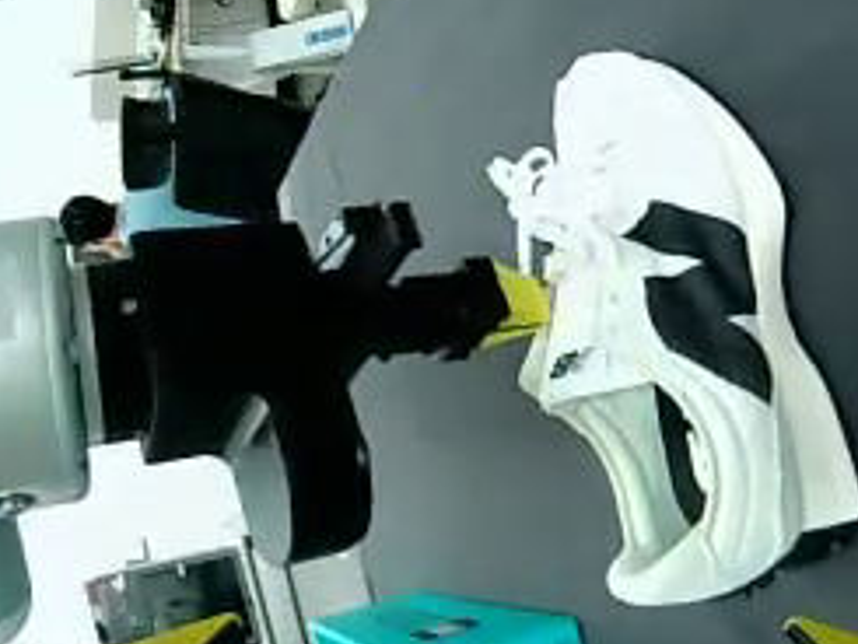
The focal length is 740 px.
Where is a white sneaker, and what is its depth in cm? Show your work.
Position in the image: (656, 211)
Endpoints: (527, 360), (781, 292)
Size in pixels = sqrt((781 - 527)^2 + (360 - 292)^2) = 263 px
Actual size ≈ 12.5 cm
Distance from the camera = focal length * actual size / size in pixels = 740 * 12.5 / 263 = 35.2 cm
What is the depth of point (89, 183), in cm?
300.2
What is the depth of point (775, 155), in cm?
34.2
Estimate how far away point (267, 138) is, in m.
2.189
